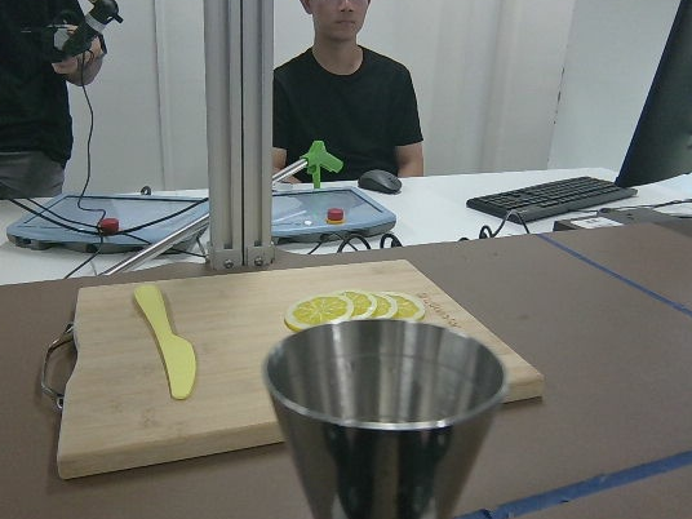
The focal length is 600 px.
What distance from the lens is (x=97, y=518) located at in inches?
12.60

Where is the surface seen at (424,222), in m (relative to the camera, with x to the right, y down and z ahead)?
(0.151, -0.071, 1.167)

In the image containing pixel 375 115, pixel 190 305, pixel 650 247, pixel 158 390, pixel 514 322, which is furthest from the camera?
pixel 375 115

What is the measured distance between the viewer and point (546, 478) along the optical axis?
1.214ft

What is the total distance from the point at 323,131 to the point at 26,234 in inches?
36.60

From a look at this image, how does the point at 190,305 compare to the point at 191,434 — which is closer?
the point at 191,434

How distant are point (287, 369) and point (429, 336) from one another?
35mm

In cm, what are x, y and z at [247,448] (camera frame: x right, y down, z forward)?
(-6.2, 11.9, 37.8)

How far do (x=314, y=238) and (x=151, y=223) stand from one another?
26.8cm

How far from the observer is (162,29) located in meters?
2.263

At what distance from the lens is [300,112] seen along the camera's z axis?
1664 millimetres

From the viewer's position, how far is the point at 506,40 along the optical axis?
2431mm

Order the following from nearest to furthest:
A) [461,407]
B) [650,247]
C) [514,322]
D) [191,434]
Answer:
1. [461,407]
2. [191,434]
3. [514,322]
4. [650,247]

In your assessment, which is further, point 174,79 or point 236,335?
point 174,79

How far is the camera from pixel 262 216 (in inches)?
24.39

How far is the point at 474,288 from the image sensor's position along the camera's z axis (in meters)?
0.631

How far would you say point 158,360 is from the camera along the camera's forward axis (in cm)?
43.1

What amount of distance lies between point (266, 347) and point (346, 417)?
323 mm

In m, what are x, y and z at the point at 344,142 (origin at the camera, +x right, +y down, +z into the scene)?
(-0.006, -0.332, 1.703)

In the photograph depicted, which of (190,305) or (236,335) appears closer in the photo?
(236,335)

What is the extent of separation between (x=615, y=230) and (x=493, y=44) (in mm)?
1872

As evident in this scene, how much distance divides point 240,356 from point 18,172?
1.154m

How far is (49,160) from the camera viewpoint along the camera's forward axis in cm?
142.4
